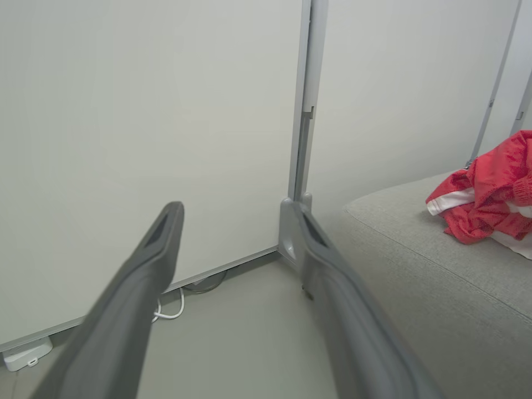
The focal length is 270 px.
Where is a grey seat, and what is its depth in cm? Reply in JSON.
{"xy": [494, 311], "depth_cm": 32.2}
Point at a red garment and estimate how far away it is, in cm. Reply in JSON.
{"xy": [526, 190], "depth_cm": 33.2}
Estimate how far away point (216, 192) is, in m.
0.684
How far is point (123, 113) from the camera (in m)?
0.515
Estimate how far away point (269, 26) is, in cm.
59.7
